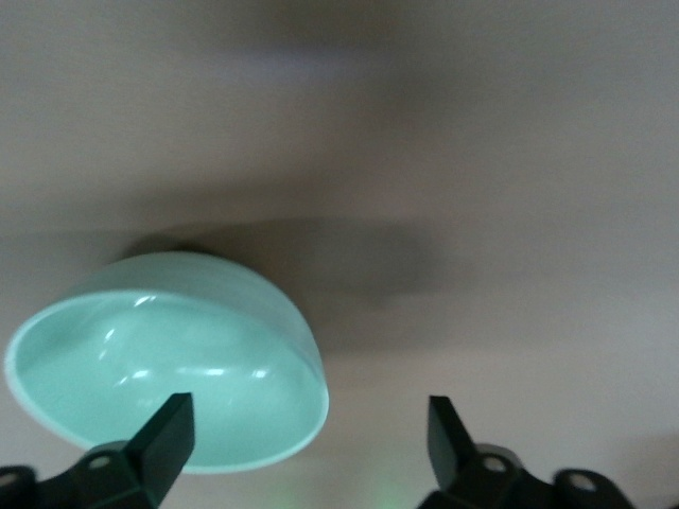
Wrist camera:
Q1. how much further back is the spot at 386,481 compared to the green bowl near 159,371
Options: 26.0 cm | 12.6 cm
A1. 12.6 cm

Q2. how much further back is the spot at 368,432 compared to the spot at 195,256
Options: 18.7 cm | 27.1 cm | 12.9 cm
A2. 12.9 cm

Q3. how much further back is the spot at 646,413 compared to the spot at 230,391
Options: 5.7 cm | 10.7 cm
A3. 5.7 cm

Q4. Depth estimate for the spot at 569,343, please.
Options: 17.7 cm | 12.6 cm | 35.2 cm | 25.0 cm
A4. 25.0 cm

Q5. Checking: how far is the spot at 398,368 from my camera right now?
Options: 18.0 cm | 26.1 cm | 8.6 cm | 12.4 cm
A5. 26.1 cm

